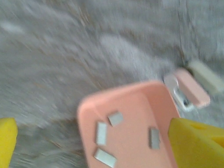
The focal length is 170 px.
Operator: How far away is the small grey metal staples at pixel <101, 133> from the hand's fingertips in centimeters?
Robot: 14
